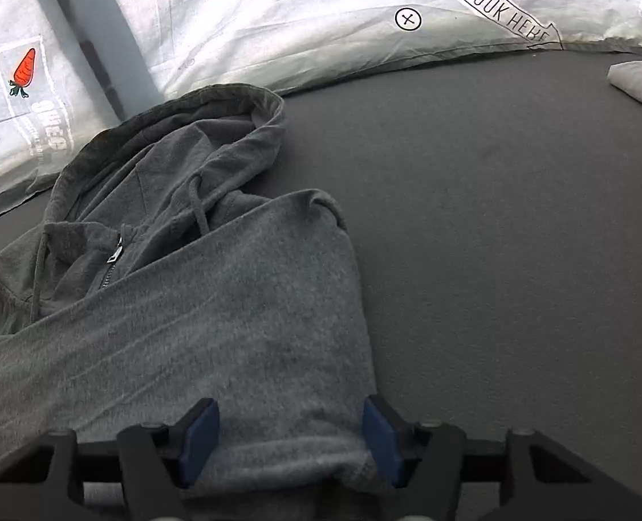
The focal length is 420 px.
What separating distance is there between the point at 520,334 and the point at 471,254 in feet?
0.18

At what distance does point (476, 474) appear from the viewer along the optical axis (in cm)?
8.3

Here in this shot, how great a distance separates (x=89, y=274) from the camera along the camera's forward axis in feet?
0.87

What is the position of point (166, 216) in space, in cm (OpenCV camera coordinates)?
(-10.5, -3.2, 27.8)

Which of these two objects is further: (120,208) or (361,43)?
(361,43)

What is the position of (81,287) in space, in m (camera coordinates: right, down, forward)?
(-0.165, 0.016, 0.261)

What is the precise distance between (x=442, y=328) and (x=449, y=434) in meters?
0.11

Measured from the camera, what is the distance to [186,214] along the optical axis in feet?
0.83

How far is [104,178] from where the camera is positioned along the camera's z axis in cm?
39.6

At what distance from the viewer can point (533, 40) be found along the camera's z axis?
0.40 metres

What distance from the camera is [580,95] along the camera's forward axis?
32.0 cm

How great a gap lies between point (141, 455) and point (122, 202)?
11.57 inches

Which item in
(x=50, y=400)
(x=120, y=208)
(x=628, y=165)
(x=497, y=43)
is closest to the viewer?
(x=50, y=400)

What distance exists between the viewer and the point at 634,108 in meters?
0.29

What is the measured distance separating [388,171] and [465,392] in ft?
0.56

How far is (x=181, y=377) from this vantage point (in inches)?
6.85

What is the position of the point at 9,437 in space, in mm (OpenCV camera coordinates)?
(-166, 91, 167)

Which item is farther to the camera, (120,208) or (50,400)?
(120,208)

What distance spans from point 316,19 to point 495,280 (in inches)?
13.52

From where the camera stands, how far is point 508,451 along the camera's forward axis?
7.8cm

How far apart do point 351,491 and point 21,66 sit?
0.52m

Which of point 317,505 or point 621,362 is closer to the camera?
point 317,505

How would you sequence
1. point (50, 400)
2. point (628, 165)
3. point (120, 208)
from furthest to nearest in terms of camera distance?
point (120, 208), point (628, 165), point (50, 400)
